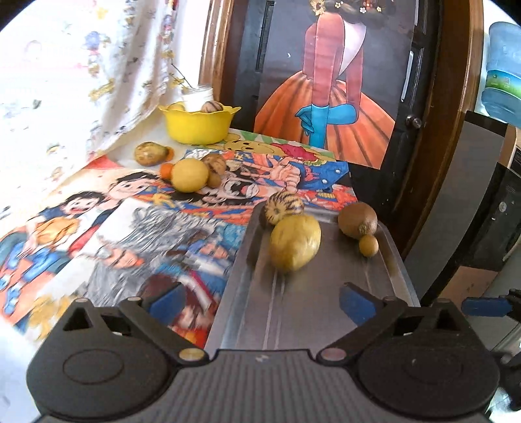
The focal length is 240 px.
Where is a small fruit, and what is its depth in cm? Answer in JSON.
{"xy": [283, 204], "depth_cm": 30.3}
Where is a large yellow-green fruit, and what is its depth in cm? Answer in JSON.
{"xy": [295, 237], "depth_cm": 24.2}
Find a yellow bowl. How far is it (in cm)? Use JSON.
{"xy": [185, 127], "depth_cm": 53.3}
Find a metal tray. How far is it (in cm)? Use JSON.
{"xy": [268, 309], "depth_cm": 21.5}
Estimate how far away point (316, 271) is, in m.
0.266
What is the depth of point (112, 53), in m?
0.277
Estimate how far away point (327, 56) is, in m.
0.748
